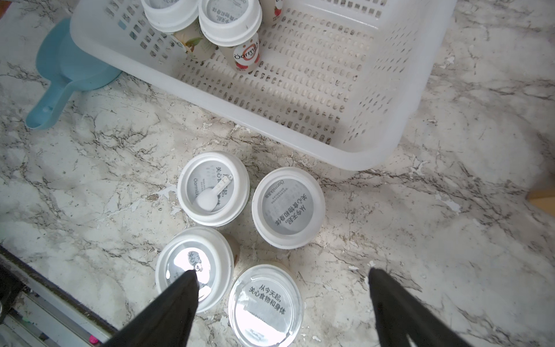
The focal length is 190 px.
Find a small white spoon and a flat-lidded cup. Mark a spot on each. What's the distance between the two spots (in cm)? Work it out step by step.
Small white spoon: pixel (213, 192), depth ≈ 19.3 cm
Flat-lidded cup: pixel (266, 303), depth ≈ 18.2 cm
Gap in the image plane ≈ 10.9 cm
Depth gap = 19.3 − 18.2 = 1.1 cm
Total distance = √(gap in the image plane² + depth gap²) = √(10.9² + 1.1²) = 11.0 cm
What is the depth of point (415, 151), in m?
0.252
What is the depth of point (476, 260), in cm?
22.5
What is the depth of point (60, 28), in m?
0.313
